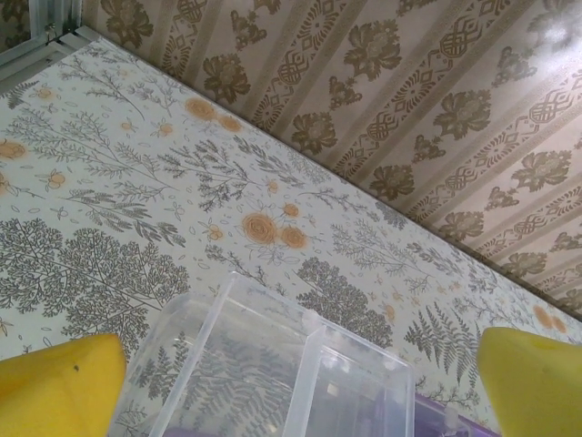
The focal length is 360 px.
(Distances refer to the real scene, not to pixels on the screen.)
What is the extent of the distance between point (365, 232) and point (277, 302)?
0.298 metres

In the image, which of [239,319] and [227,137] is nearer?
[239,319]

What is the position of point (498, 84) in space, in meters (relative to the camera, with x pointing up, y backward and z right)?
(0.158, -0.411, 0.240)

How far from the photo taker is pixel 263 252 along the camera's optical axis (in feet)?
1.218

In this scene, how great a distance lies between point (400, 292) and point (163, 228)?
0.947 feet

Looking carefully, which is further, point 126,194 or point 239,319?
point 126,194

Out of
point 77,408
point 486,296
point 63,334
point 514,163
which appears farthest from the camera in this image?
point 486,296

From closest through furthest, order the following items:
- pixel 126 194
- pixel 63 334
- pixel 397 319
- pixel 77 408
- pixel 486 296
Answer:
pixel 77 408 < pixel 63 334 < pixel 126 194 < pixel 397 319 < pixel 486 296

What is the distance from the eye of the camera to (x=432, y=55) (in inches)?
15.95

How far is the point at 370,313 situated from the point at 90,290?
27.8cm

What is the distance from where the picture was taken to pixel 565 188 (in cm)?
48.6

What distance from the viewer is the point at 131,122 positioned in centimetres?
38.4

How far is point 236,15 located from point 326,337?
15.40 inches

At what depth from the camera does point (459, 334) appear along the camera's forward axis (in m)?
0.449

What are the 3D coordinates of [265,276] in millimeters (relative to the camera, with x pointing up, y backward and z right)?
(-57, -356, -29)

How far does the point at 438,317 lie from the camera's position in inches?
17.67

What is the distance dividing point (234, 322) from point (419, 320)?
31.5cm

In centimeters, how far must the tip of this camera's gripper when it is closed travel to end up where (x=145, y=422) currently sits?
20.9

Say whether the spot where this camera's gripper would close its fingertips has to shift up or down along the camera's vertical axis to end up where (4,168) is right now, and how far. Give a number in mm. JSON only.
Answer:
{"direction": "up", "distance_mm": 76}

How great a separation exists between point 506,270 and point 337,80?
1.461ft

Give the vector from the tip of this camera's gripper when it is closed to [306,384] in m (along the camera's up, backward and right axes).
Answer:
(-0.050, -0.087, 0.004)

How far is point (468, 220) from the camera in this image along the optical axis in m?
0.557

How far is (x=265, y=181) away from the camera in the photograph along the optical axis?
43.4 centimetres

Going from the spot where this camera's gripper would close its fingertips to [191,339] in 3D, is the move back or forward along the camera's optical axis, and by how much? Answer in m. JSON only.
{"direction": "forward", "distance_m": 0.193}

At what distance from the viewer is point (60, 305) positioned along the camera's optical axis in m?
0.256

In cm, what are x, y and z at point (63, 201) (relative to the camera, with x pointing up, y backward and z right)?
(1.5, -29.9, -19.7)

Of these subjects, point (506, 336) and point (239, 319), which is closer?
point (506, 336)
